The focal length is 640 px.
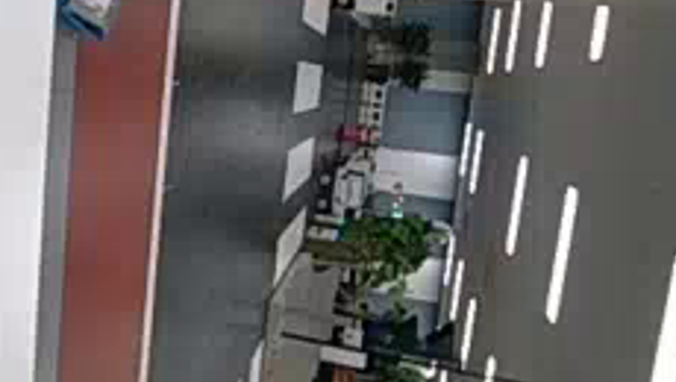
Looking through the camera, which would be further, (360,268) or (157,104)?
(360,268)

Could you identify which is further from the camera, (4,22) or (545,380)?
(545,380)

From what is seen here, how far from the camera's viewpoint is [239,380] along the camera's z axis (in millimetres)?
5729

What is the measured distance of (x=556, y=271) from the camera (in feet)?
20.790

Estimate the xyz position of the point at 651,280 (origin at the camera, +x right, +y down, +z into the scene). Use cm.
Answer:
(191.2, 54.6, 439.2)

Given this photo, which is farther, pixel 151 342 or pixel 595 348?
pixel 595 348

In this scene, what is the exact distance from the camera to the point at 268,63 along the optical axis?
5.161m

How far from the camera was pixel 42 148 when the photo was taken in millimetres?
442

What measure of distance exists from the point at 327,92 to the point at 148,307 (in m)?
6.301

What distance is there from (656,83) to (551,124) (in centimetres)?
290.2

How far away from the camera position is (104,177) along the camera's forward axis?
8.178 ft

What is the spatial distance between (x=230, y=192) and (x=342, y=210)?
206.90 inches

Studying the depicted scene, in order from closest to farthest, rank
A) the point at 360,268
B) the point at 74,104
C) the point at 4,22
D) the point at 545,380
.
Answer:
1. the point at 4,22
2. the point at 74,104
3. the point at 545,380
4. the point at 360,268

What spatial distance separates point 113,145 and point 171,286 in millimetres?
1258

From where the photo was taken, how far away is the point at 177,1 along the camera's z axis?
2.968m

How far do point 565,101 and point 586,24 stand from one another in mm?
810

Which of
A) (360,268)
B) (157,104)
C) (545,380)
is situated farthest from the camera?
(360,268)

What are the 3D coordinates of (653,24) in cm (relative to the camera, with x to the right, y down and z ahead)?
(219.7, -118.6, 484.3)

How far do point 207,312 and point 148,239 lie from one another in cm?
141.5

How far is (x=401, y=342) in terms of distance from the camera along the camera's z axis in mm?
6834

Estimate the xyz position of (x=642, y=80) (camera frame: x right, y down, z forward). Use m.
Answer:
(2.162, -0.811, 4.976)

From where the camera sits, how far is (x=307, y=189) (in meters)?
8.464

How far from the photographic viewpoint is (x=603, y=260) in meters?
5.330
